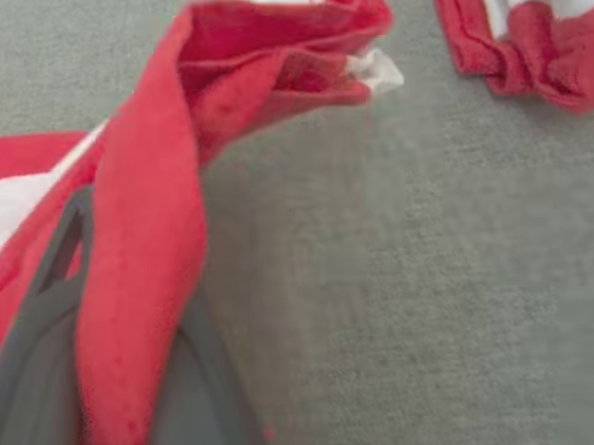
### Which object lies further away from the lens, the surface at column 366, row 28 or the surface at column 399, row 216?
The surface at column 399, row 216.

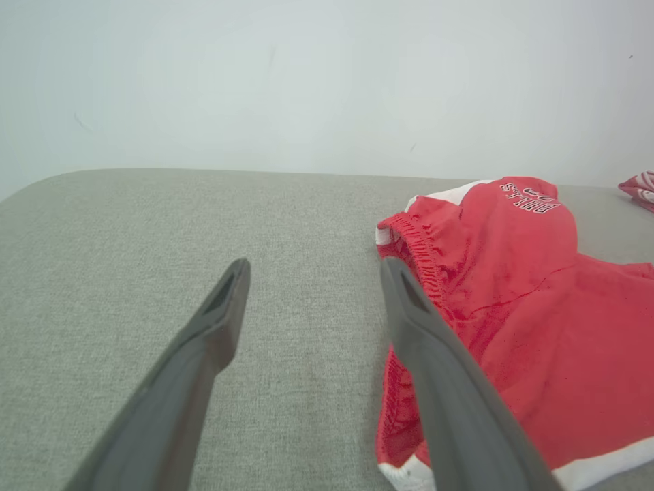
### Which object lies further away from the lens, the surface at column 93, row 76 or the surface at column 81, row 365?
The surface at column 93, row 76.

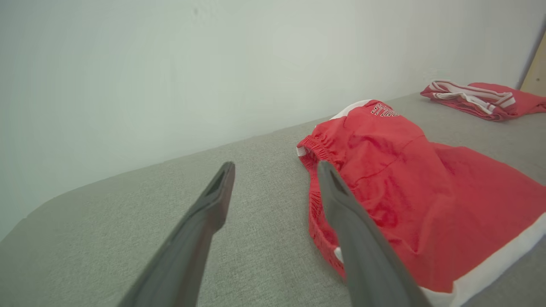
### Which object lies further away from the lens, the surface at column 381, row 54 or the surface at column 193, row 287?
The surface at column 381, row 54.

